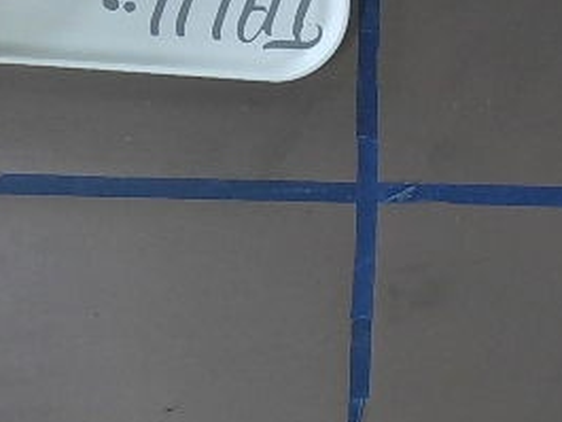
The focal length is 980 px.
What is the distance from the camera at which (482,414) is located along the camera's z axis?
0.479 metres

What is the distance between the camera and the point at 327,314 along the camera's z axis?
479 millimetres

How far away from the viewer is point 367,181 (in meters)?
0.471

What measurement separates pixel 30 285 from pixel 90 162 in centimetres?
6.6

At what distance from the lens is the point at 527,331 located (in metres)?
0.473

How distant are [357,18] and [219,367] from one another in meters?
0.182

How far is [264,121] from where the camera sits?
18.55 inches

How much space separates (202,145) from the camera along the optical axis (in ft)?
1.556

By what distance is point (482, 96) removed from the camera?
46.3 centimetres

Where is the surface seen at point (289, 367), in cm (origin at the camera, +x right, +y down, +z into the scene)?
(0.4, 7.7, 48.3)

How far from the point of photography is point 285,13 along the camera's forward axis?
0.464 m

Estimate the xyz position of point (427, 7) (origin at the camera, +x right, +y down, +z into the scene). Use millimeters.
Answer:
(69, -97, 461)

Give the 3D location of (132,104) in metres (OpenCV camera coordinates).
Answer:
(-0.070, -0.050, 0.474)

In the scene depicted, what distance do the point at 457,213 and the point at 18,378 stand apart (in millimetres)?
227

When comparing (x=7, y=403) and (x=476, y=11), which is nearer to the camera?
(x=476, y=11)

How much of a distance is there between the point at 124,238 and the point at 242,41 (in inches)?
4.35

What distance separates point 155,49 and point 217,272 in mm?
110

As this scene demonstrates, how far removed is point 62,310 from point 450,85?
0.216 metres

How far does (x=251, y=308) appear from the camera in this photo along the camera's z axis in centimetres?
48.1
